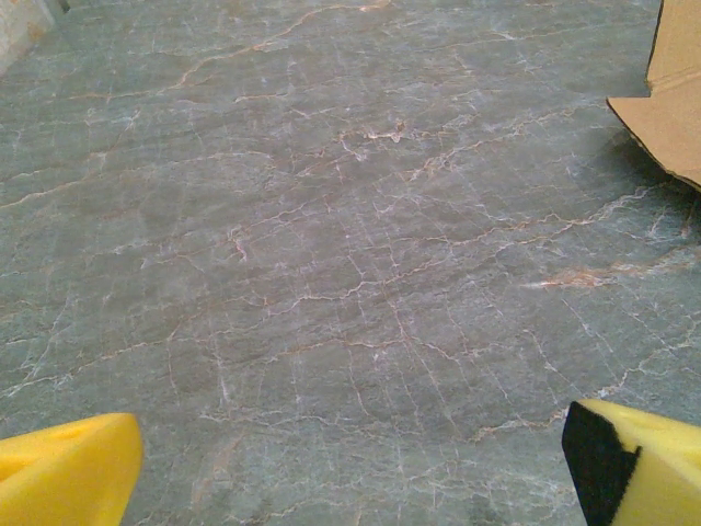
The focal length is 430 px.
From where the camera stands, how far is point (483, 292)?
18.4 cm

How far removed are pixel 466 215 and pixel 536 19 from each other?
208 mm

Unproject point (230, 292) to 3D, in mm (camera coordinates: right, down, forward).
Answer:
(-51, 13, 193)

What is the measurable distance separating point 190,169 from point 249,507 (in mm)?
179

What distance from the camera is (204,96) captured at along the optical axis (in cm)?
28.6

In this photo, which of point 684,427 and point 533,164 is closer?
point 684,427

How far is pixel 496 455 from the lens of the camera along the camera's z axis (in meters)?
0.146

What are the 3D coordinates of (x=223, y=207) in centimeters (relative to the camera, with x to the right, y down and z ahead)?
(-6.3, -2.9, 22.4)

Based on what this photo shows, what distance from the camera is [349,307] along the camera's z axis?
0.184m

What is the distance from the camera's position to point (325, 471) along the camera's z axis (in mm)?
147

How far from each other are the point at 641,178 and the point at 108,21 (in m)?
0.417

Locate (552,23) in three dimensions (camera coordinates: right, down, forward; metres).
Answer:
(0.152, -0.176, 0.312)

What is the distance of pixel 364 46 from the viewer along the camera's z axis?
0.310 metres

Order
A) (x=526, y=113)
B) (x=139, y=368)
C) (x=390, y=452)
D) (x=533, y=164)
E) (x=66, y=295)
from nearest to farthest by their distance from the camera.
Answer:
(x=390, y=452) → (x=139, y=368) → (x=66, y=295) → (x=533, y=164) → (x=526, y=113)

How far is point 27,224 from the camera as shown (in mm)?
228

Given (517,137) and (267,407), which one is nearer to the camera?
(267,407)

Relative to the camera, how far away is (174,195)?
23.2 centimetres

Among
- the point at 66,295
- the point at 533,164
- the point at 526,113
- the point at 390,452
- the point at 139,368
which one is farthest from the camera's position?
the point at 526,113

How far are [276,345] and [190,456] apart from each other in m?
0.050

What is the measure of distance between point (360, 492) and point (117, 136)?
249 millimetres

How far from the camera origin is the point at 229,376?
0.557 ft

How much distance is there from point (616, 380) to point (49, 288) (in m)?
0.246

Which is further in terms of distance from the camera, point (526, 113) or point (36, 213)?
point (526, 113)
